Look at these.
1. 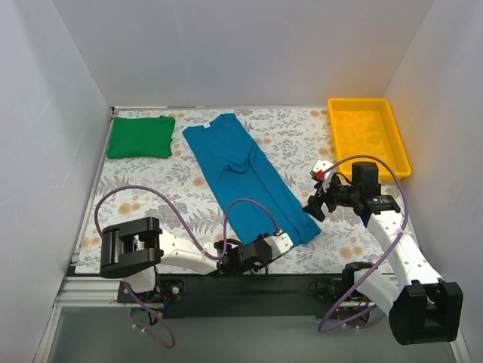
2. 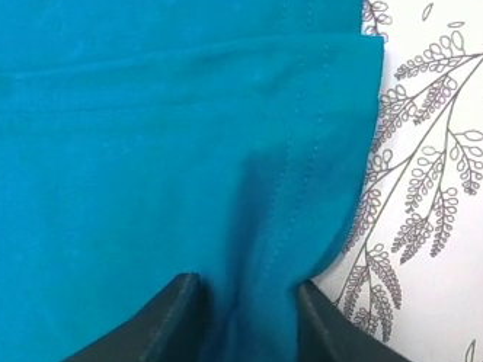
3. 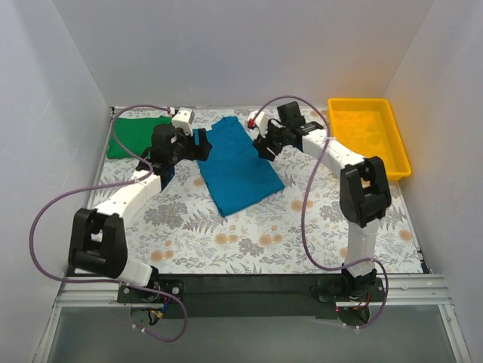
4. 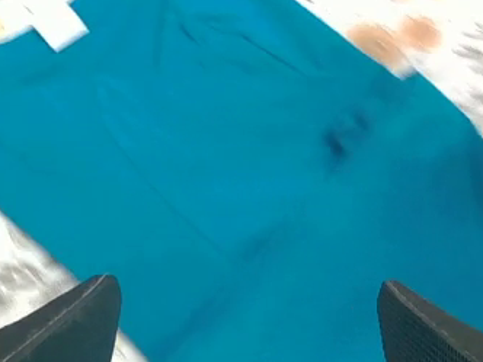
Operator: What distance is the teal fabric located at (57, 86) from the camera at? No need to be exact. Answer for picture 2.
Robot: 17 centimeters
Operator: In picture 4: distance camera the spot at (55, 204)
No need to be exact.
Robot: 32 centimeters
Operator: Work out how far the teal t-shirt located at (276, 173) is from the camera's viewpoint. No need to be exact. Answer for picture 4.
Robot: 34 centimeters
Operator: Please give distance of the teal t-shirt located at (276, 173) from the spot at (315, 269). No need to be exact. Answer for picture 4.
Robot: 7 centimeters
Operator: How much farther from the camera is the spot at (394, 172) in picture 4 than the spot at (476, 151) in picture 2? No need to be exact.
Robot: 20 centimeters
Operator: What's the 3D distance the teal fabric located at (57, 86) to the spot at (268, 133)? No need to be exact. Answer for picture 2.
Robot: 6 centimeters
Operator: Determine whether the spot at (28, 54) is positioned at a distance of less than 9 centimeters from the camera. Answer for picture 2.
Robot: no
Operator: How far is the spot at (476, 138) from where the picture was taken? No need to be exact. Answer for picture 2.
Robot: 15 centimeters
